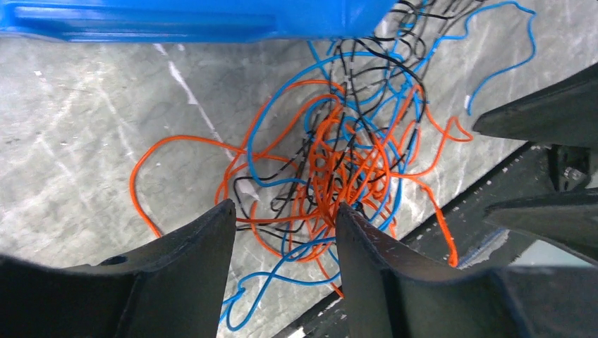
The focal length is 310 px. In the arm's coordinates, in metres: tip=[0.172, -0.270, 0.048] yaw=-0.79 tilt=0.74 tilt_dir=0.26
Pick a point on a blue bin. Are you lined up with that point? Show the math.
Blue bin: pixel (65, 20)
Where the gripper would land if lowered straight down: (262, 184)
Gap right in the picture ≈ -0.074 m
Gap up in the picture ≈ 0.075 m
Picture right, in the arm's axes = (cos(yaw), sin(yaw)) = (cos(-0.79), sin(-0.79)) = (0.704, -0.710)
Picture up, in the arm's axes = (-sin(yaw), cos(yaw)) = (0.710, 0.704)
Move = gap right × picture right + gap up × picture up = -0.074 × (0.704, -0.710) + 0.075 × (0.710, 0.704) = (0.001, 0.105) m
Goal = tip + move = (0.172, -0.270) + (0.001, 0.105) = (0.173, -0.165) m
Length of the move = √(0.001² + 0.105²) = 0.105 m
Lined up (within 0.02 m)? 0.105 ≥ 0.02, so no
